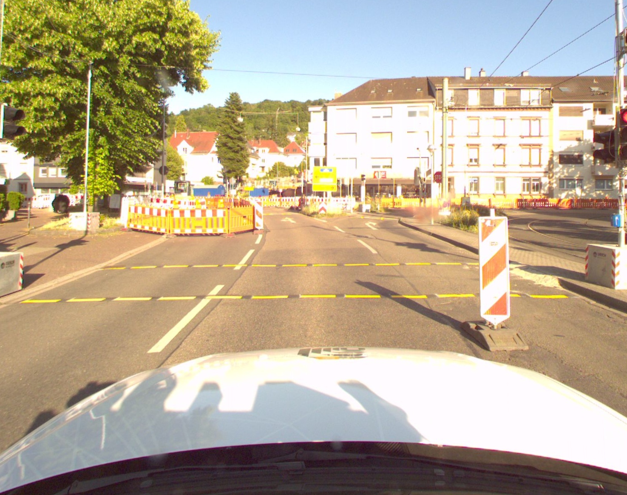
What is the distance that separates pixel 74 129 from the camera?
50.8 feet

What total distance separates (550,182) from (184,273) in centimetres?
4790

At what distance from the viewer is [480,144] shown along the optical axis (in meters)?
45.4

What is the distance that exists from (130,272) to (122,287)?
1.54m

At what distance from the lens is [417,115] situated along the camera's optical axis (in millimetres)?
46173

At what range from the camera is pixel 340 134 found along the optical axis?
48471 mm

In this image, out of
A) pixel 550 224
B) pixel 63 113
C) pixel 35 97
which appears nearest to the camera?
pixel 35 97

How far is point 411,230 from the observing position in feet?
56.4

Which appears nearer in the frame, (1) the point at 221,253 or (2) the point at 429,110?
(1) the point at 221,253

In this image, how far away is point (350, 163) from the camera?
159 ft

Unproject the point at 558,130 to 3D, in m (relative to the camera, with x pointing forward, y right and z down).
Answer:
(44.58, 27.89, -13.07)

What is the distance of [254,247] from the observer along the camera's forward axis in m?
12.0

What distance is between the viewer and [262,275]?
7.96 meters

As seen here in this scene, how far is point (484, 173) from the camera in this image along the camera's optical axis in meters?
45.9

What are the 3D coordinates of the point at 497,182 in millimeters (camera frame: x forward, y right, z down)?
(46031, 21078, -7362)

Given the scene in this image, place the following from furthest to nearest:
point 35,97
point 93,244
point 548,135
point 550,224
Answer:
point 548,135
point 550,224
point 35,97
point 93,244

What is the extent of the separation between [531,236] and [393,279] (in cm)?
1068

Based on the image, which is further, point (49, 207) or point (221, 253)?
point (49, 207)

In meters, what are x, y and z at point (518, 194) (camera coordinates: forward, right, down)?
(45.76, 23.35, -5.94)

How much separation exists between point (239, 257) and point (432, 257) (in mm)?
4631

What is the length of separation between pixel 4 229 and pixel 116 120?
6.08m

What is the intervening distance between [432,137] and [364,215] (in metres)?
22.8

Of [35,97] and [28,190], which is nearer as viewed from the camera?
[35,97]
